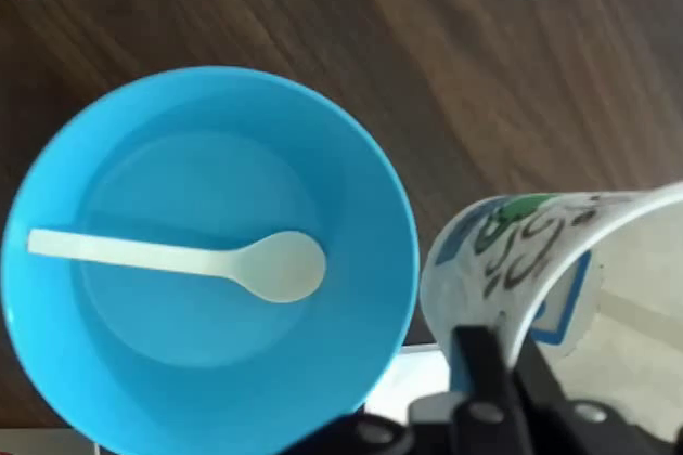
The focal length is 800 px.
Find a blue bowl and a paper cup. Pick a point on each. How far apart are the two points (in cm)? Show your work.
Blue bowl: at (209, 400), depth: about 39.2 cm
Paper cup: at (502, 247), depth: about 19.1 cm
Difference across the image: about 12.2 cm
Depth difference = 39.2 - 19.1 = 20.1 cm
Distance = sqrt(difference across the image^2 + depth difference^2) = sqrt(12.2^2 + 20.1^2) = 23.5 cm
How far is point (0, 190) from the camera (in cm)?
36.2
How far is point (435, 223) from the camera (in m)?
0.43
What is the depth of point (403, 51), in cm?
40.4
